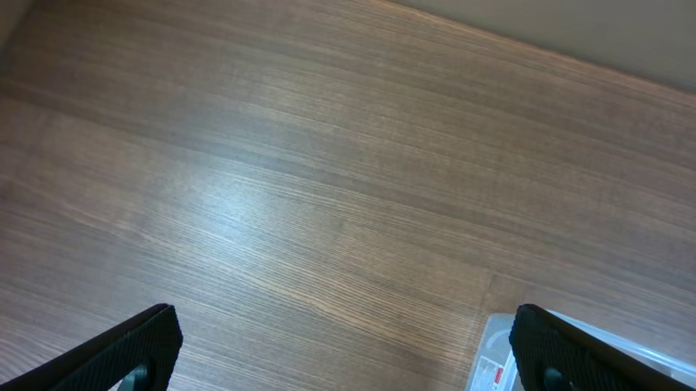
If you measured straight from the spot at (144, 235) to the spot at (497, 225) with a ruler, what would you get in centimetres? Just the number.
38.1

Say how far the spot at (634, 75) is from the spot at (345, 137). (Unit: centimetres) Just the number.
35.2

please estimate depth for the spot at (302, 92)
(Unit: centimetres) Just the number.
41.8

Not the pixel distance, the real one: how far is the spot at (182, 243) from the spot at (670, 228) in centimetres? Just the number.
52.2

Estimate how far from the lens the spot at (345, 137) is. (Unit: centimetres) Just the number.
40.3

What's the distance from my viewpoint to the spot at (670, 228) in centimetres? Just the number.
37.2

Tell me the distance from the camera to the spot at (182, 243). (Unit: centimetres) Just the number.
37.8

